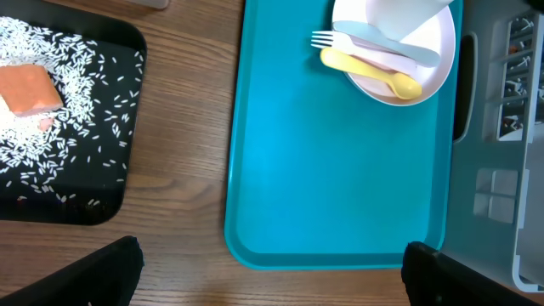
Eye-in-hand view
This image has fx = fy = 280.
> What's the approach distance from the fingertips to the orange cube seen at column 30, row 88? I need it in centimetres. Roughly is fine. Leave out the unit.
17
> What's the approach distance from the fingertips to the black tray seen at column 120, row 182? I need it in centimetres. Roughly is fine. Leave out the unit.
17
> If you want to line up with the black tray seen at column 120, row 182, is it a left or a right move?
left
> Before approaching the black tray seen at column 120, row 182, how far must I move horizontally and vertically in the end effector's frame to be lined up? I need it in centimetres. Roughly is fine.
16 left, 8 down
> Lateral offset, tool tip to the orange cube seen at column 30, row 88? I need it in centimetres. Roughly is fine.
21 left
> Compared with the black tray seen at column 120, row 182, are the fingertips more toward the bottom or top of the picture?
bottom
